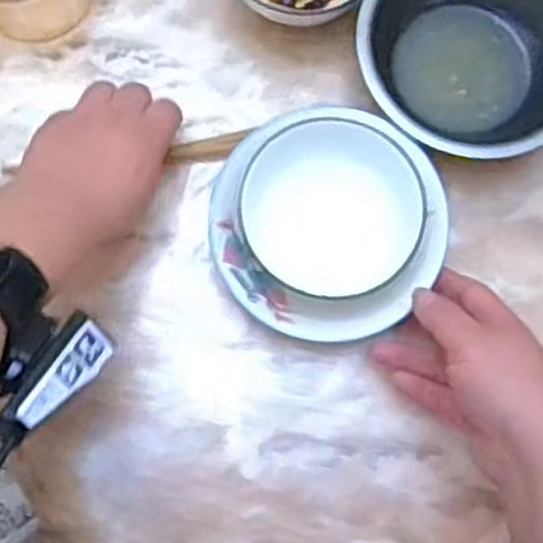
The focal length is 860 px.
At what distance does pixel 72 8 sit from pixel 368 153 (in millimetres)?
234

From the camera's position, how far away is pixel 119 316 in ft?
1.858

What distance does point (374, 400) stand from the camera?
0.556 m

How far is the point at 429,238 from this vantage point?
0.519 metres

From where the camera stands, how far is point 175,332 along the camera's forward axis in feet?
1.856

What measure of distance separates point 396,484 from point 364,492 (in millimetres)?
21

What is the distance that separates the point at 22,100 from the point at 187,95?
0.113 meters

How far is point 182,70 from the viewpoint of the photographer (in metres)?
0.595

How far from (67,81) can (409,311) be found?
0.933 feet

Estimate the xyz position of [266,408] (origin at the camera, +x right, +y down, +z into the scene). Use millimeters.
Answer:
(-3, 86, 559)

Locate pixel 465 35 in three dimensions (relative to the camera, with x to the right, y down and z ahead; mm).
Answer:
(137, -166, 591)

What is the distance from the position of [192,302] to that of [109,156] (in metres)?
0.127

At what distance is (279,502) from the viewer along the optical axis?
21.74 inches

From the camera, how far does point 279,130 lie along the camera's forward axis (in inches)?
20.51

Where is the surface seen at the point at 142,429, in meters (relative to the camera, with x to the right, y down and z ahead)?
(-0.082, 0.099, 0.557)

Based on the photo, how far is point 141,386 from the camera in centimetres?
56.1

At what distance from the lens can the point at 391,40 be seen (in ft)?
1.916

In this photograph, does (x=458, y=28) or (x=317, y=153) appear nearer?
(x=317, y=153)
